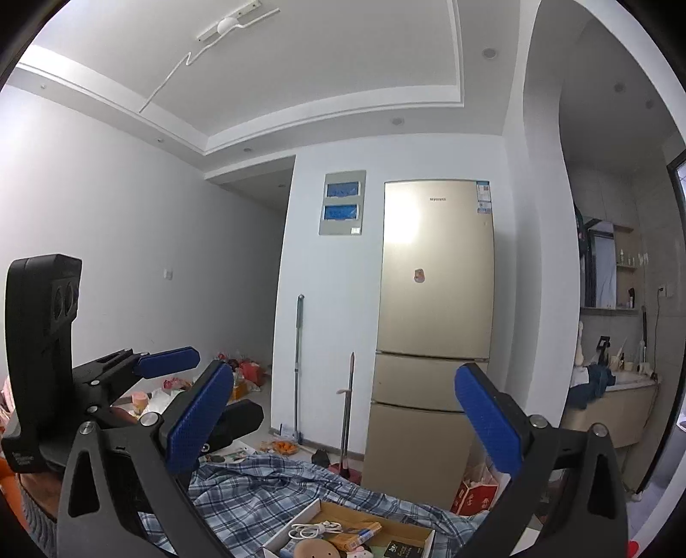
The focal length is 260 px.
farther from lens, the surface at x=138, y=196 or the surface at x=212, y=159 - The surface at x=212, y=159.
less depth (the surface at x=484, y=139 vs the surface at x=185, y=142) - The surface at x=484, y=139.
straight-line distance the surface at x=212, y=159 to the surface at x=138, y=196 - 0.86 m.
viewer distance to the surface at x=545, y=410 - 0.89 m.
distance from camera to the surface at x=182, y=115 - 1.69 m.
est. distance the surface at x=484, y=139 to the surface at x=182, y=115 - 2.56 m.
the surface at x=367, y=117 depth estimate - 1.61 m.
